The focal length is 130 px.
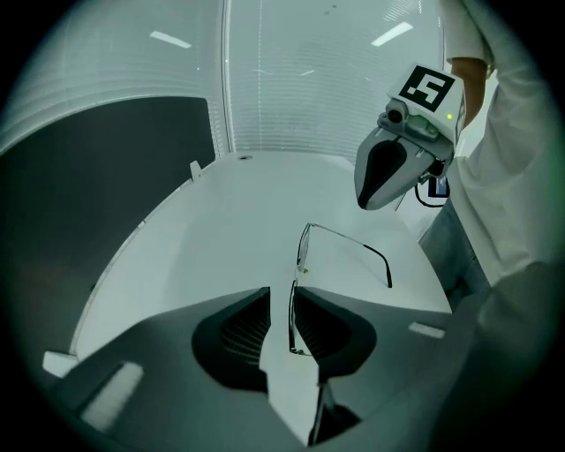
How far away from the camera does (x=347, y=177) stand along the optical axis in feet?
1.396

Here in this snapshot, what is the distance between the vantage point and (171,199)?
295 mm

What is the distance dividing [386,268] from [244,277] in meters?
0.214

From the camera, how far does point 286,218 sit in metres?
0.255

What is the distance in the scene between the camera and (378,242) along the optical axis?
216mm

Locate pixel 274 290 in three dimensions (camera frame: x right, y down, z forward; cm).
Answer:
(-1.1, 8.2, 15.2)

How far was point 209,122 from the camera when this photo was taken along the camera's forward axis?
0.384 m

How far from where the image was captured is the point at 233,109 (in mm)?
533

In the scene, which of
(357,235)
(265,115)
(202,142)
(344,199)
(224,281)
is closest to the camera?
(224,281)

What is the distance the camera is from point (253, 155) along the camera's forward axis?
58.7 centimetres

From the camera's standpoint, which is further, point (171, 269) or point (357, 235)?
point (357, 235)

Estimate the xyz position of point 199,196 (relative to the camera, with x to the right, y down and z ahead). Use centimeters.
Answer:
(-21.4, -7.1, 30.9)

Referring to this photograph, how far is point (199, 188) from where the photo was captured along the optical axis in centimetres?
34.1

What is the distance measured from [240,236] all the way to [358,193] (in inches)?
7.41

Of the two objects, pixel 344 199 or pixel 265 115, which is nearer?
pixel 344 199

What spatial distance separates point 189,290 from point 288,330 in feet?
0.430

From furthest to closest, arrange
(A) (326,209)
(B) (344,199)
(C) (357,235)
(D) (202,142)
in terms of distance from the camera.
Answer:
1. (D) (202,142)
2. (B) (344,199)
3. (A) (326,209)
4. (C) (357,235)

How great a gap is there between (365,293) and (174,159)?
1.651ft

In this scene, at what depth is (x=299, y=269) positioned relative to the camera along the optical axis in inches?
6.93

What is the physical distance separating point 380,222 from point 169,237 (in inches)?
17.01

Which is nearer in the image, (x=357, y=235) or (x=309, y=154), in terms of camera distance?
(x=357, y=235)

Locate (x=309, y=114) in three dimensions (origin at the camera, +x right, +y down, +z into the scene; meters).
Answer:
(0.129, -0.531, 0.531)

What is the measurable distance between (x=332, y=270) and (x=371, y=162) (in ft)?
0.501
